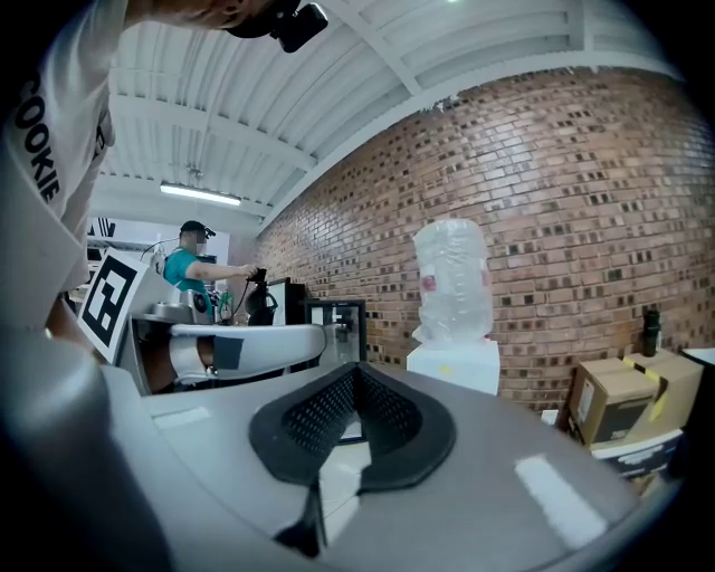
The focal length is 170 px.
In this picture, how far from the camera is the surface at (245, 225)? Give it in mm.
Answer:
2783
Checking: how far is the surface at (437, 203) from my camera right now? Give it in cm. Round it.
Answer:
87
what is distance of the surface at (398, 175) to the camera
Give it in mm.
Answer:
1038
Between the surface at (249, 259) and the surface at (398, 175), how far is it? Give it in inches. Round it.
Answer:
140
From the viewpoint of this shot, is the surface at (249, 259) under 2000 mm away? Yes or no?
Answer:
No
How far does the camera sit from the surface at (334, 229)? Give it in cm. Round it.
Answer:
144
